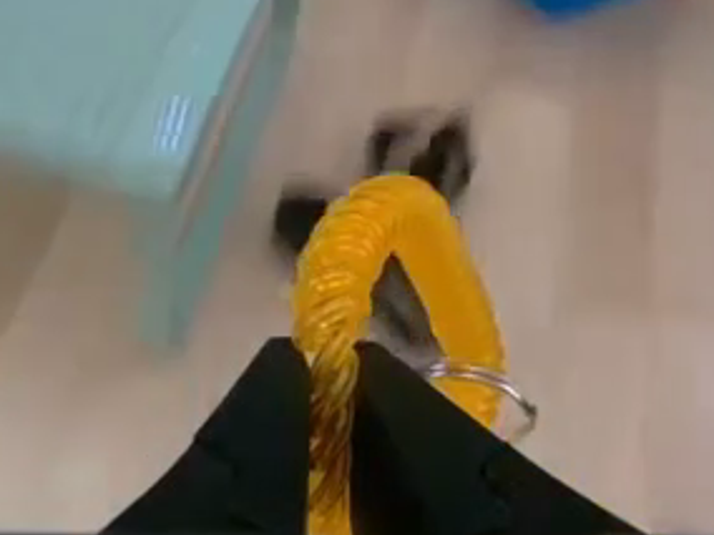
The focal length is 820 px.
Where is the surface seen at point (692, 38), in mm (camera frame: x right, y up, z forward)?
(226, 157, 587)

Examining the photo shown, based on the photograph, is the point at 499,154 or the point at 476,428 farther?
the point at 499,154

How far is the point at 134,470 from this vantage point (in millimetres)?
333

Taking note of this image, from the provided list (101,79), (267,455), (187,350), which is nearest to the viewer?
(267,455)

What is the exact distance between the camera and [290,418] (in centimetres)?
8.2

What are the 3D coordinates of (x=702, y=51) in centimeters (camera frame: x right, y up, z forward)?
(23.0, 14.7, 58.2)

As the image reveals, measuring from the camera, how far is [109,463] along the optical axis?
0.333 m

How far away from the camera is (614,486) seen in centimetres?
38.3

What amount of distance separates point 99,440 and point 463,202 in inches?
9.20

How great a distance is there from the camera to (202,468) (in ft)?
0.228

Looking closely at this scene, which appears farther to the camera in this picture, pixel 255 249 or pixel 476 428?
pixel 255 249

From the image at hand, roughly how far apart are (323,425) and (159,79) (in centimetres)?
20.7

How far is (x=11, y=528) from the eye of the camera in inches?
12.14

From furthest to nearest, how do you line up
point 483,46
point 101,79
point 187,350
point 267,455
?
point 483,46
point 187,350
point 101,79
point 267,455

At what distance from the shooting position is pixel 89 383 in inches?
13.78

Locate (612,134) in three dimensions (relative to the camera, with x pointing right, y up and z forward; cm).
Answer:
(15.1, 8.1, 51.6)

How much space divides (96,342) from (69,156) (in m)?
0.138

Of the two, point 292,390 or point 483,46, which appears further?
point 483,46

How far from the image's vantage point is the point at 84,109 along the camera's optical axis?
0.256m

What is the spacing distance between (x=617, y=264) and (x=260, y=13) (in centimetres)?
24.8

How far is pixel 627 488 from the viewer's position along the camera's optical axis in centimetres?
38.4

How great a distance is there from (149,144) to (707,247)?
34.2 cm
